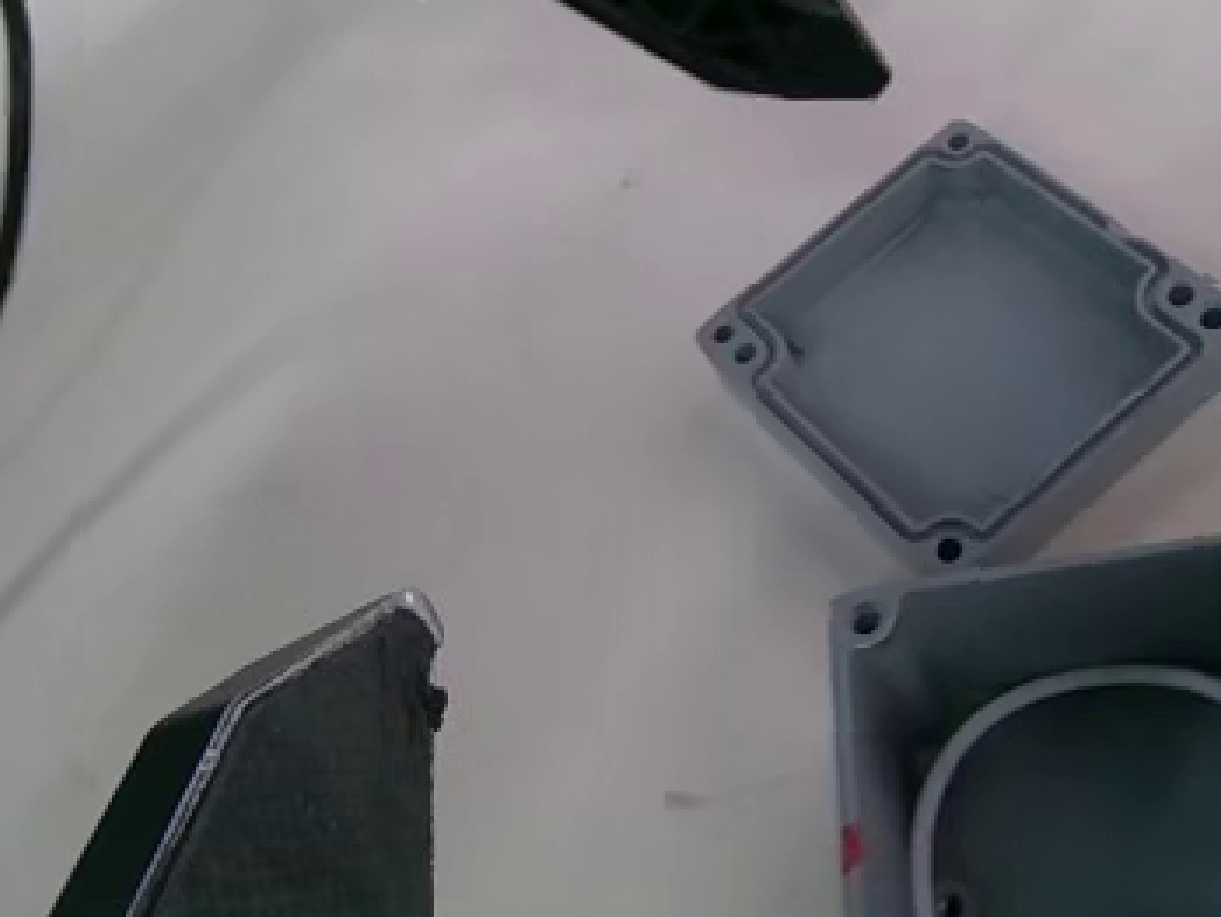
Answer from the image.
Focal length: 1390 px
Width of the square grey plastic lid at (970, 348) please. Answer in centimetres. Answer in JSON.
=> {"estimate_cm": 7.1}
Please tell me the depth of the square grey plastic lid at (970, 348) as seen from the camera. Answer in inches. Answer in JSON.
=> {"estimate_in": 9.7}
